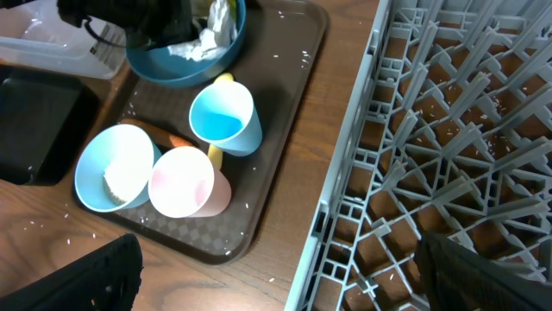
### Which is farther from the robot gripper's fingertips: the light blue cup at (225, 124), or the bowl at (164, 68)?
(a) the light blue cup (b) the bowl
(b)

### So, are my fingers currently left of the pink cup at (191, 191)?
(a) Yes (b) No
(b)

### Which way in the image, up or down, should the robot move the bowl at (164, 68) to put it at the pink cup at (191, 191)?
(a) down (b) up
(a)

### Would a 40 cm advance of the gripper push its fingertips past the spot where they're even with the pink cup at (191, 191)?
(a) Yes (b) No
(a)

